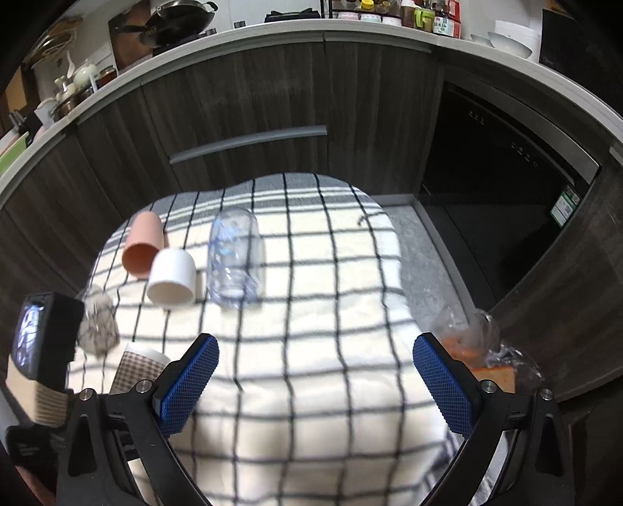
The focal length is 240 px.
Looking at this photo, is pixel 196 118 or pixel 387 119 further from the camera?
pixel 387 119

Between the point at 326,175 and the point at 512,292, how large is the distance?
76.1 cm

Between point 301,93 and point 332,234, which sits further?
point 301,93

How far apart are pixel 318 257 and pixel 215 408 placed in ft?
0.769

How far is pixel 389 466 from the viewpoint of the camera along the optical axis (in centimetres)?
17.1

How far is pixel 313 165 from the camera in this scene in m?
0.843

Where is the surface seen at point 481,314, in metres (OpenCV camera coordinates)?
(0.446, 0.127, 0.526)

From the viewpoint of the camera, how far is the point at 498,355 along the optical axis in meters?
0.466

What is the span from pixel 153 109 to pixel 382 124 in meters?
0.800

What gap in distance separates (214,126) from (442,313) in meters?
0.933

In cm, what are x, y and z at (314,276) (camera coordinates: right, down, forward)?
(-0.1, 1.2, 31.4)

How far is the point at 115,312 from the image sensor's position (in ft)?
0.939

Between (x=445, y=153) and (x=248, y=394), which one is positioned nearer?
(x=248, y=394)

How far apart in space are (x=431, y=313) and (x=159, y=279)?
2.689 ft

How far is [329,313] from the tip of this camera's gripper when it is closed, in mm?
154

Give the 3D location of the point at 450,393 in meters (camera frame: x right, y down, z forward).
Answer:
(0.050, 0.046, 0.069)

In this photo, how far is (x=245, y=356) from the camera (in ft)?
0.834

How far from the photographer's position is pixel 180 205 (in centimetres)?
42.7

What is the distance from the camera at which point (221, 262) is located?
257 millimetres

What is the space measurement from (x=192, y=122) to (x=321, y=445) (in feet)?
2.927

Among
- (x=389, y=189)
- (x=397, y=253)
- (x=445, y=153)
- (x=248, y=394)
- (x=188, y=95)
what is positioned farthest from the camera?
(x=389, y=189)

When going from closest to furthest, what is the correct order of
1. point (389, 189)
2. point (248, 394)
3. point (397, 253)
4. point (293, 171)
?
1. point (248, 394)
2. point (397, 253)
3. point (293, 171)
4. point (389, 189)

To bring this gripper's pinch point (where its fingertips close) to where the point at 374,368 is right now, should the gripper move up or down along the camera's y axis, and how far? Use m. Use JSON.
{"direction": "down", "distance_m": 0.072}

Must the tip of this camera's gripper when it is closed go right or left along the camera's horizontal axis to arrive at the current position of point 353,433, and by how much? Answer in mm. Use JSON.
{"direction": "right", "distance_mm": 37}

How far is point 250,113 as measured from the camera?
643mm

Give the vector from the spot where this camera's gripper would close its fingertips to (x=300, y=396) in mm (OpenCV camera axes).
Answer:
(-17, 98, 96)

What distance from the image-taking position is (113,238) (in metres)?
0.392
